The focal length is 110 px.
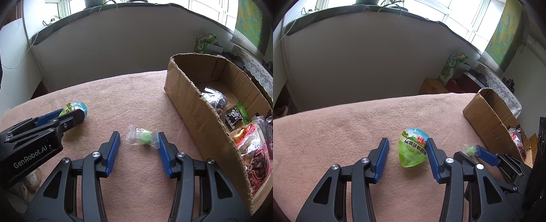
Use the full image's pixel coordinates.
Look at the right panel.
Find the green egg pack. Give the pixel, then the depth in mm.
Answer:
[413, 149], 107 mm

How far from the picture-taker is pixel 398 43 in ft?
1.552

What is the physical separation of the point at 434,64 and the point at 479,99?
0.650 m

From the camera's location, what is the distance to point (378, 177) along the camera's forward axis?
71 millimetres

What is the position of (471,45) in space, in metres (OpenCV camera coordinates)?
(0.567, -0.603, 0.659)

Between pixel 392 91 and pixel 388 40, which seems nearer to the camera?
pixel 388 40

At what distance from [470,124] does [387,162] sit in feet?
0.593

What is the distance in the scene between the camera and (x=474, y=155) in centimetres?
14.7

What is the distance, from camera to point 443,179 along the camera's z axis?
0.065 meters

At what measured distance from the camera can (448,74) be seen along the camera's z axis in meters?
0.752

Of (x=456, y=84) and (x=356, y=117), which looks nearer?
(x=356, y=117)

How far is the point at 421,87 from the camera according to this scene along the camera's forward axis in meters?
0.854

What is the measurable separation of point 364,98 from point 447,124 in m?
0.633

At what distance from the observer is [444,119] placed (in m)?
0.180

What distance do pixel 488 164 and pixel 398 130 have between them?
185mm

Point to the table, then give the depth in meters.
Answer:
(341, 130), 0.115 meters

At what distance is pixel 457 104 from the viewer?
0.740 ft

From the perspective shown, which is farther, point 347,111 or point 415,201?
point 347,111

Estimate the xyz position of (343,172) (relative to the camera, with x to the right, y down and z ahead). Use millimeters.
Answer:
(-52, 48, 63)
